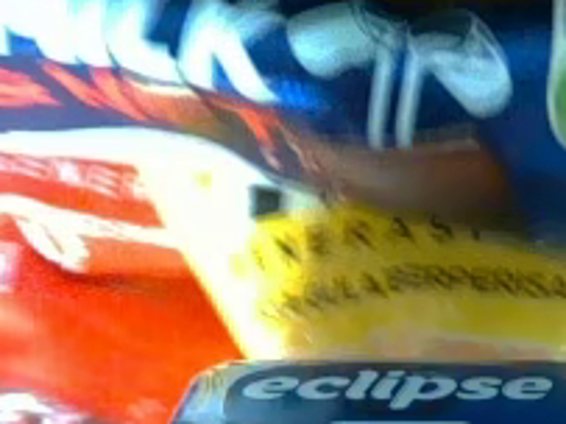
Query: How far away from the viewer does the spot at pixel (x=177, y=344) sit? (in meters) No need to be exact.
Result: approx. 0.13 meters
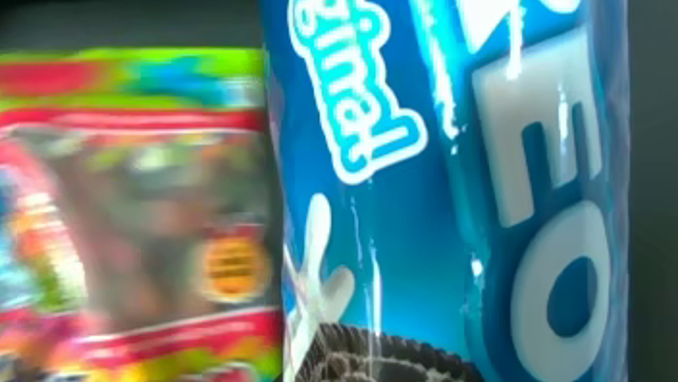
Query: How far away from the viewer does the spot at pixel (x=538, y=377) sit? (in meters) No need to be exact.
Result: approx. 0.06 meters
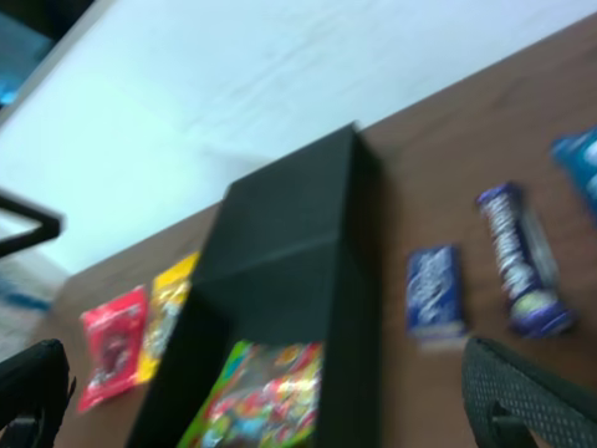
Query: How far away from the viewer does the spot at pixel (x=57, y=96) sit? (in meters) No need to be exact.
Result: approx. 0.70 meters
